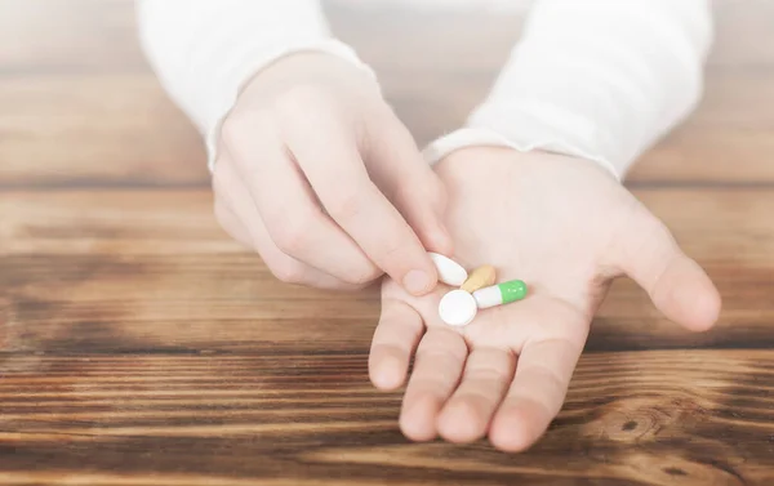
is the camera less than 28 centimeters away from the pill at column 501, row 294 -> no
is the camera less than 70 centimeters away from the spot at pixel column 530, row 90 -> yes
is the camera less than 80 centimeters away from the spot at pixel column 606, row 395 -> yes
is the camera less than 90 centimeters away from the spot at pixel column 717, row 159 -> yes
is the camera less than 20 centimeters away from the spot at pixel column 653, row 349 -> no
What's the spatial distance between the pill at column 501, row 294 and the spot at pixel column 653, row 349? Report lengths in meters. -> 0.060
